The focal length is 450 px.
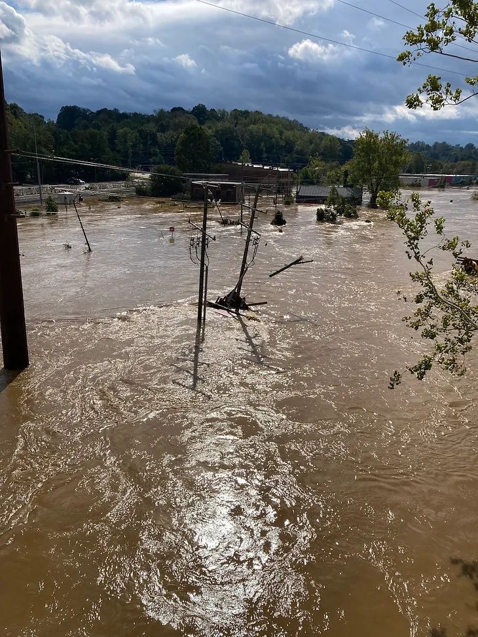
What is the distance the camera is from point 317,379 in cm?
1301

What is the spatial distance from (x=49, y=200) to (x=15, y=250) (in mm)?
42945

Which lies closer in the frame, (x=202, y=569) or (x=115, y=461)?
(x=202, y=569)

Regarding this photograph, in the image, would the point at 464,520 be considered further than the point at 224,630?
Yes

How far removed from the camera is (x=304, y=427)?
10.6 m

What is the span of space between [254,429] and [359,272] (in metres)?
18.8

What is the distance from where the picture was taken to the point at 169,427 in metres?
10.4

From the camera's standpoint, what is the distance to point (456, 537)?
7.49 m

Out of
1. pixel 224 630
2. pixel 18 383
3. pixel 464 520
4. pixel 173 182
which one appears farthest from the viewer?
pixel 173 182

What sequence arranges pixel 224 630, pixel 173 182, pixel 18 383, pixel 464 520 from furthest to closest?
pixel 173 182 → pixel 18 383 → pixel 464 520 → pixel 224 630

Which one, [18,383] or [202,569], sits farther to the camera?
[18,383]

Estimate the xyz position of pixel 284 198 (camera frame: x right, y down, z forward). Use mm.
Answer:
(6623, -17439, 65938)

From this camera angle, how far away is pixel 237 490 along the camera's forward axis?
8.41 metres

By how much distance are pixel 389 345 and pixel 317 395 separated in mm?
4797

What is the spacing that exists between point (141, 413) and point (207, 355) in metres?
3.79

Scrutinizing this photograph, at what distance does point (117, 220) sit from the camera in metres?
47.6

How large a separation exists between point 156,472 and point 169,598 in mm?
2771

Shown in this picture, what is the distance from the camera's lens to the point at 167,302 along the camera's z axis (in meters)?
20.2

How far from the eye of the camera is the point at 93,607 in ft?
20.1

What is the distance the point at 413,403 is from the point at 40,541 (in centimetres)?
908

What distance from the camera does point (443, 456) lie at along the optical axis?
31.7 ft

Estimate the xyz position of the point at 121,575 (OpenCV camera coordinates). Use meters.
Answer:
(-1.71, 3.75, 6.59)

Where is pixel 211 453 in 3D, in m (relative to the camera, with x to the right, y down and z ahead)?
(-0.57, 2.81, 9.44)
